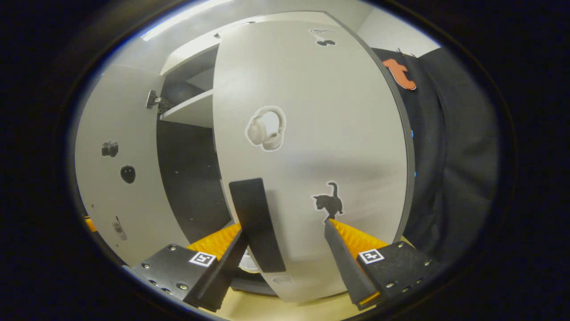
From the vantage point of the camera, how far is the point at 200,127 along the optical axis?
1.488 ft

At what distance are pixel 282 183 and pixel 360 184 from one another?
0.321ft

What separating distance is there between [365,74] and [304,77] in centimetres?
9.7

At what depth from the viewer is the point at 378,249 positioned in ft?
0.223

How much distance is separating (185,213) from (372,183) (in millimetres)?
453

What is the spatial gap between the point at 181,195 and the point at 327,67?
46.7 cm

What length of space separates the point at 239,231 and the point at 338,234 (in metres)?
0.094

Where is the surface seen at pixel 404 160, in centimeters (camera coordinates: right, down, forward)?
(17.5, -0.6, 15.8)

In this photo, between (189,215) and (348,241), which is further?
(189,215)

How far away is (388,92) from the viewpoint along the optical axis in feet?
0.487

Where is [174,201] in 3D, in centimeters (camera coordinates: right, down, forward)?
(-30.1, 11.4, 28.5)

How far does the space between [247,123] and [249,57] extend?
0.117 metres

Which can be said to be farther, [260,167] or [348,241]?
[260,167]

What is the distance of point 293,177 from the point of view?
15.8 centimetres

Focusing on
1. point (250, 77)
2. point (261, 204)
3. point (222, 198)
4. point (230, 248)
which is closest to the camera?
point (230, 248)

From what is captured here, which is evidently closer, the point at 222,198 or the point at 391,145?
the point at 391,145

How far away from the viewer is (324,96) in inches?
5.88

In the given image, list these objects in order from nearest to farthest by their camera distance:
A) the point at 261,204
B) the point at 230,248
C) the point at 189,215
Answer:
the point at 230,248
the point at 261,204
the point at 189,215

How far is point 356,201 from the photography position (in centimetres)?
16.3

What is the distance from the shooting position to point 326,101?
150mm

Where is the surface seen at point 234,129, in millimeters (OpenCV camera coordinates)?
(-60, -45, 152)

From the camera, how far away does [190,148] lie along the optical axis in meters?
0.394

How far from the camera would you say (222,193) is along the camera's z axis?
0.546m
